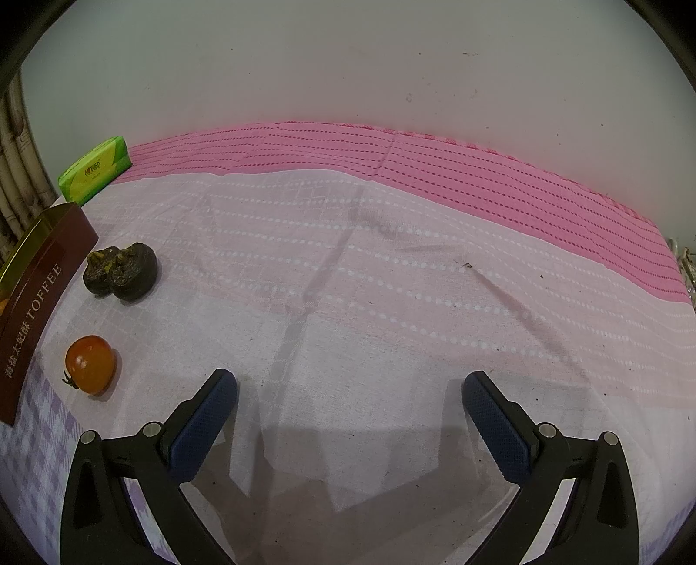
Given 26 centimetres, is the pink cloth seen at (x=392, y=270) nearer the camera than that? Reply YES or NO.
YES

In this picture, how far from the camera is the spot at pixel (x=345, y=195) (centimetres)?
18.5 centimetres

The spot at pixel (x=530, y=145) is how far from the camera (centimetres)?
24.1 centimetres

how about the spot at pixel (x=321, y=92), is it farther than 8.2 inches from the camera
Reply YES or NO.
YES

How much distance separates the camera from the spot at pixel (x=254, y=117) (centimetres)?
30.8 centimetres

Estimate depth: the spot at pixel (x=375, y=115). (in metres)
0.279 metres

